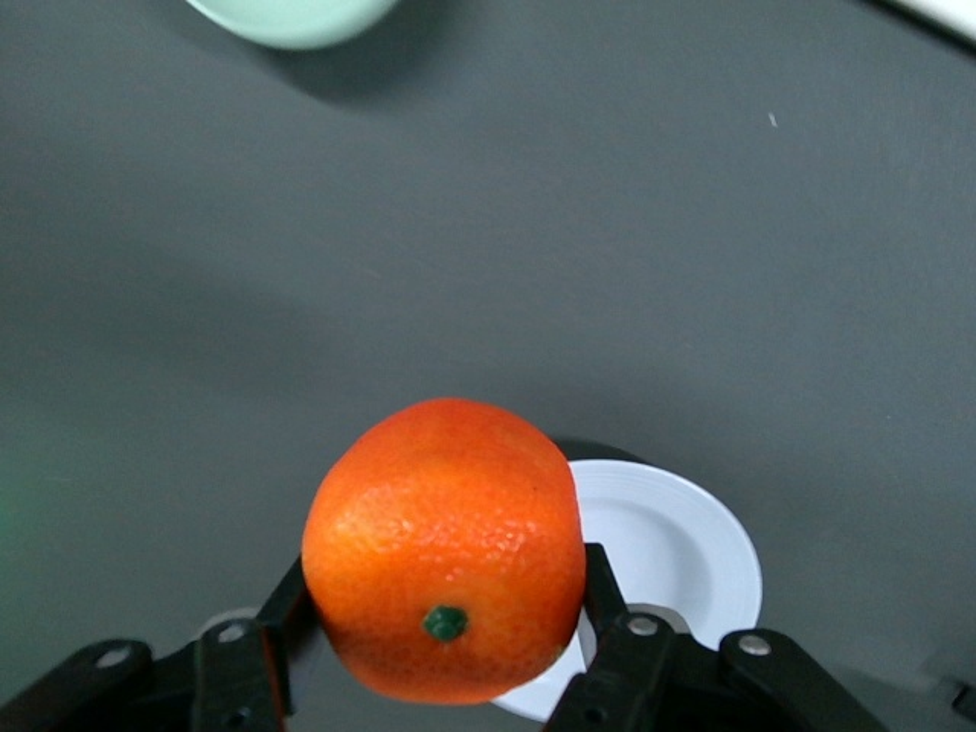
Which way along the image's horizontal axis does the plate @ (679, 549) need to go to meet the orange @ (446, 557)? Reply with left or right.
left

Is the orange @ (446, 557) too wide to go between the gripper's fingers at their full opening of 13 cm? Return a boolean.
false

Is the orange @ (446, 557) a place that the plate @ (679, 549) reaches by moving closer to the camera or farther from the camera?
closer

